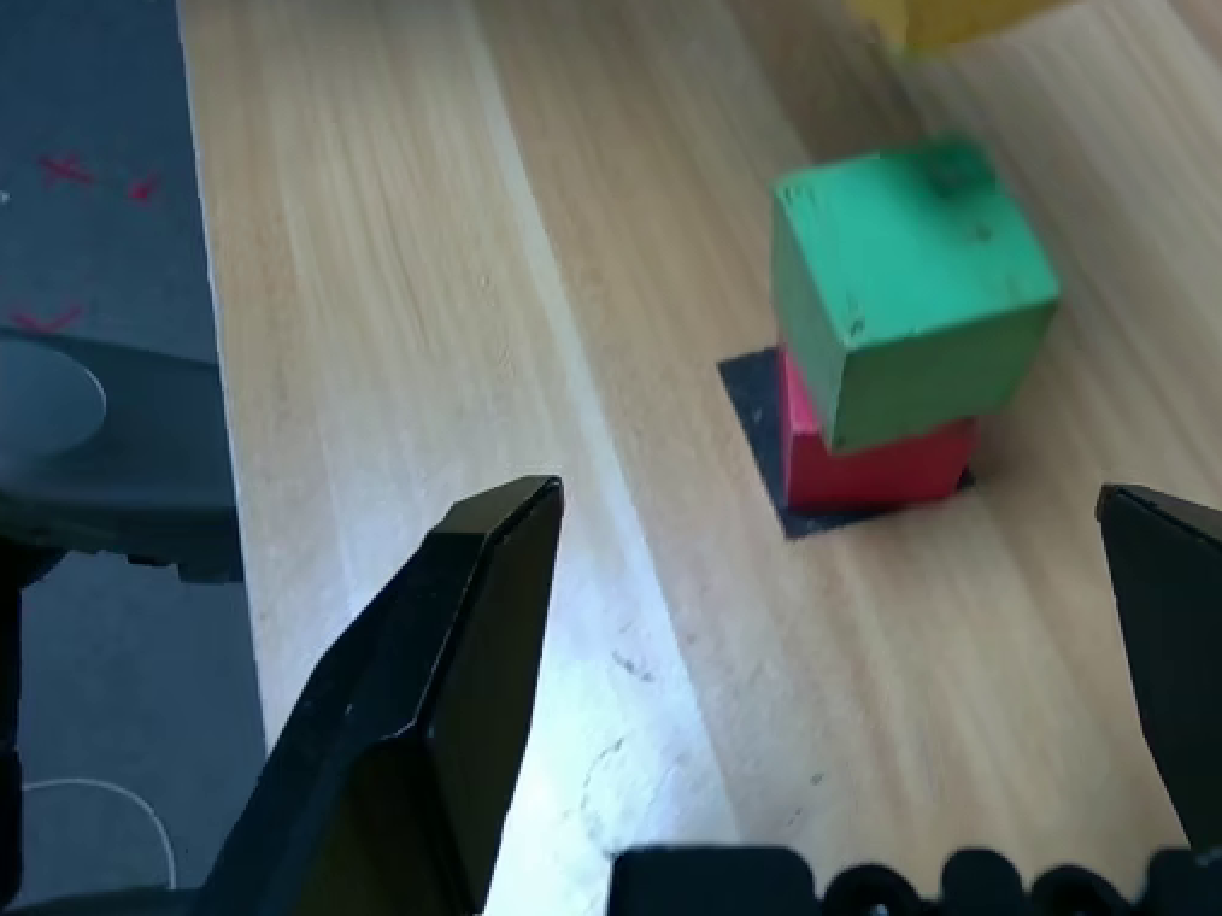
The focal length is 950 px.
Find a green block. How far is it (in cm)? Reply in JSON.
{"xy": [917, 288], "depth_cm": 17.2}
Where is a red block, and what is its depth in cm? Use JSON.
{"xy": [917, 468], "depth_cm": 22.4}
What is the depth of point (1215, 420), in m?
0.252
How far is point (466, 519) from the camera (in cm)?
10.8
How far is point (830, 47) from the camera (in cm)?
31.6
